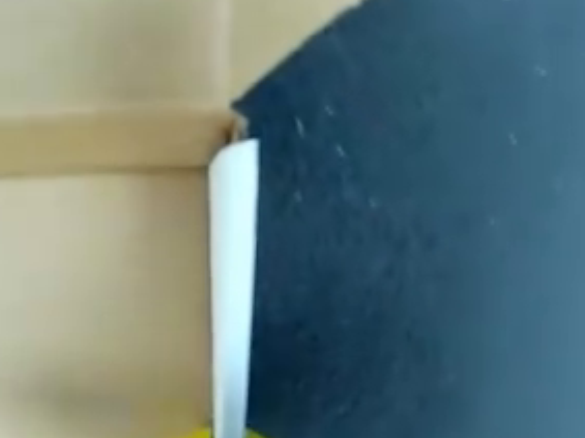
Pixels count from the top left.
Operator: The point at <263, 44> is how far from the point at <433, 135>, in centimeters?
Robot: 4.6
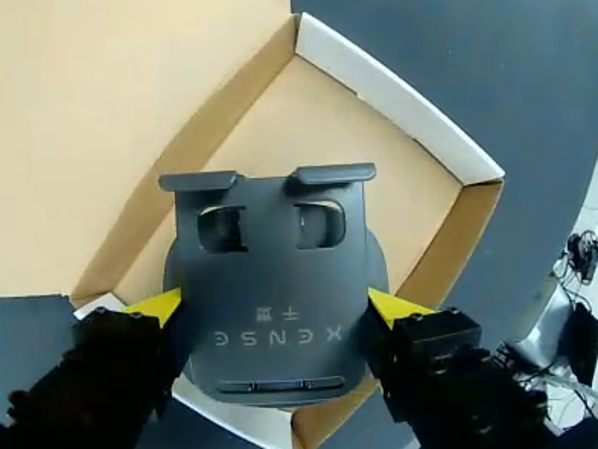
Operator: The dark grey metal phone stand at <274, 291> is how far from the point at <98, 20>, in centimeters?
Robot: 13.5
